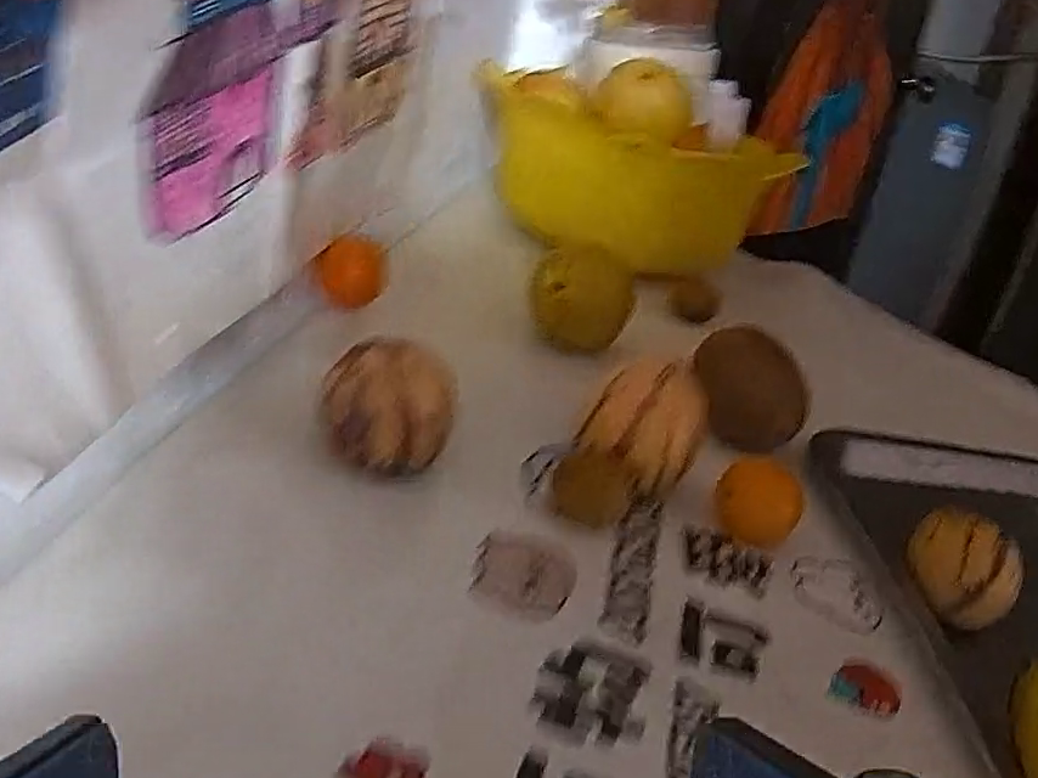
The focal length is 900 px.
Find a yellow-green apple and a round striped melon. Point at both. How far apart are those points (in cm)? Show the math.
Yellow-green apple: at (580, 297), depth ≈ 41.0 cm
Round striped melon: at (389, 405), depth ≈ 30.0 cm
Gap in the image plane ≈ 10.9 cm
Depth gap = 41.0 − 30.0 = 11.0 cm
Straight-line distance = √(gap in the image plane² + depth gap²) = √(10.9² + 11.0²) = 15.5 cm
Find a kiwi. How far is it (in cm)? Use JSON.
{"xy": [751, 385], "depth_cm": 37.5}
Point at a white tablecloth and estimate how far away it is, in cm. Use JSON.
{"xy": [274, 636], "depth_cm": 24.6}
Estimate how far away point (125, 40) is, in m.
0.203
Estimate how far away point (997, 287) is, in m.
2.015
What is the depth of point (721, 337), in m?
0.392
